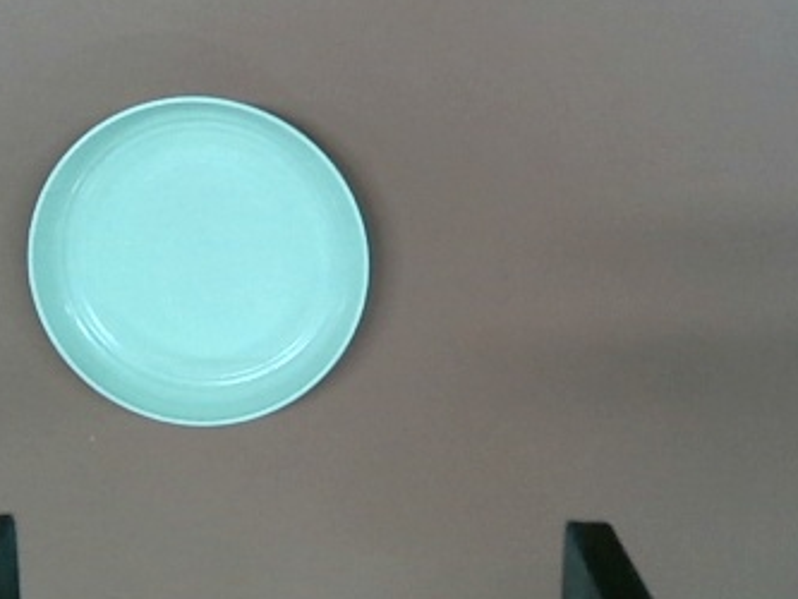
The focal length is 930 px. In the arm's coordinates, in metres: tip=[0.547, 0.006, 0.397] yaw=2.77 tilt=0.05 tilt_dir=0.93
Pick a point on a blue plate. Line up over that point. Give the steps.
Blue plate: pixel (197, 236)
Going straight down, the gripper lands at: (344, 201)
Offset right in the image ≈ -0.088 m
Offset up in the image ≈ -0.024 m
Image right, in the arm's axes = (cos(yaw), sin(yaw)) = (cos(2.77), sin(2.77)) = (-0.932, 0.363)
Image up, in the arm's axes = (-sin(yaw), cos(yaw)) = (-0.363, -0.932)
Move = offset right × image right + offset up × image up = -0.088 × (-0.932, 0.363) + (-0.024) × (-0.363, -0.932) = (0.091, -0.010) m
New position = tip + move = (0.547, 0.006) + (0.091, -0.010) = (0.638, -0.004) m
Distance to move = √(0.091² + (-0.010)²) = 0.092 m
Lined up to begin with (within 0.02 m)? 0.092 ≥ 0.02, so no
